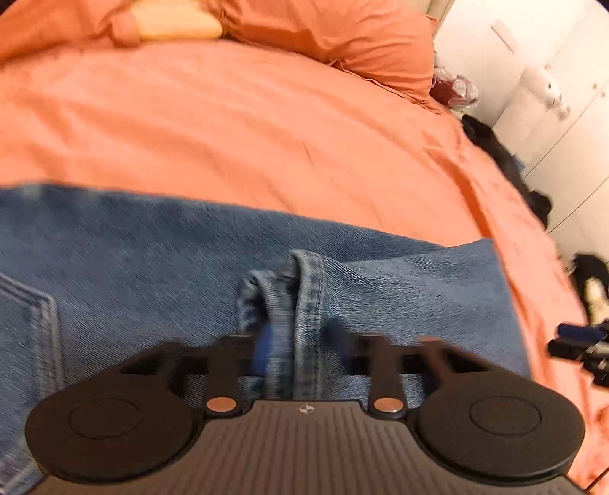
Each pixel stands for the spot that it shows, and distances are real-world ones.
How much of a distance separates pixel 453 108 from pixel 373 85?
393 mm

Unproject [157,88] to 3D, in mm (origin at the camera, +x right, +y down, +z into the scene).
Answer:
(-184, -207, 272)

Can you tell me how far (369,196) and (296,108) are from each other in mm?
165

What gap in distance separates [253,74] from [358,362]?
1.429 feet

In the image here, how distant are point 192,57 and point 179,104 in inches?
6.81

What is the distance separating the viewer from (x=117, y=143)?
20.6 centimetres

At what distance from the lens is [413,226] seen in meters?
0.300

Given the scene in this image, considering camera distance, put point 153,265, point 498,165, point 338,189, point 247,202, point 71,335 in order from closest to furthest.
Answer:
point 71,335, point 153,265, point 247,202, point 338,189, point 498,165

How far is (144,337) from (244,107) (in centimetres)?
28.2

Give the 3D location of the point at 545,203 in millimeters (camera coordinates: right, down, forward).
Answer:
(1004, -215, 857)

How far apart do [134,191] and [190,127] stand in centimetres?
10.3

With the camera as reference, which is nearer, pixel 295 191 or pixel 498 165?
pixel 295 191

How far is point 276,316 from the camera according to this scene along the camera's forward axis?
0.139m

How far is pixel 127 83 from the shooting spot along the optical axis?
259 mm

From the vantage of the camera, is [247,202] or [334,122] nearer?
[247,202]

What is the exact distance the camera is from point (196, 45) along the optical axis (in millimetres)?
383

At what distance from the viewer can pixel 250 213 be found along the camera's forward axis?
19.6 centimetres

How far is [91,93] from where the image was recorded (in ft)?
0.740

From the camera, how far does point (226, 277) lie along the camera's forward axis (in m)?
0.175

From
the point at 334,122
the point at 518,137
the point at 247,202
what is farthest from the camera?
the point at 518,137

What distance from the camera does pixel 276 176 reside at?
25.7 centimetres

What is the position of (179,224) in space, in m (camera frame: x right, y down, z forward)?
(-0.086, -0.021, 0.180)

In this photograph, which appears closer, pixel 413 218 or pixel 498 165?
pixel 413 218
